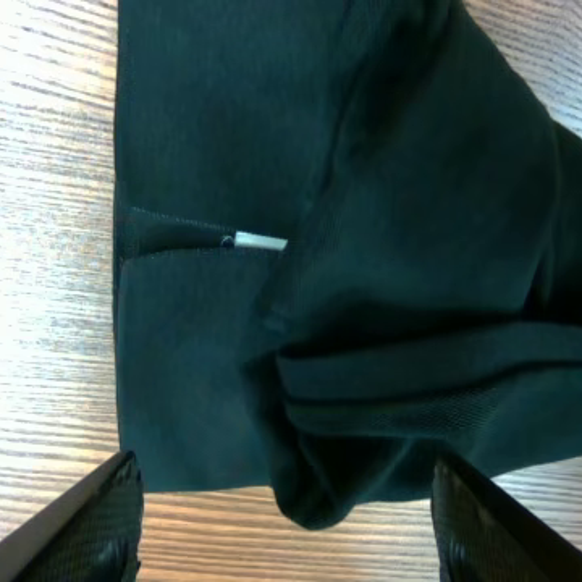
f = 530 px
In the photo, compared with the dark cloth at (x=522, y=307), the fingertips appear lower.
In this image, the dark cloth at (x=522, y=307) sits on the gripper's right.
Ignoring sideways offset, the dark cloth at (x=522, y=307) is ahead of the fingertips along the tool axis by 96 millimeters.
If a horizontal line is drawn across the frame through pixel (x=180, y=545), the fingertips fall above it.
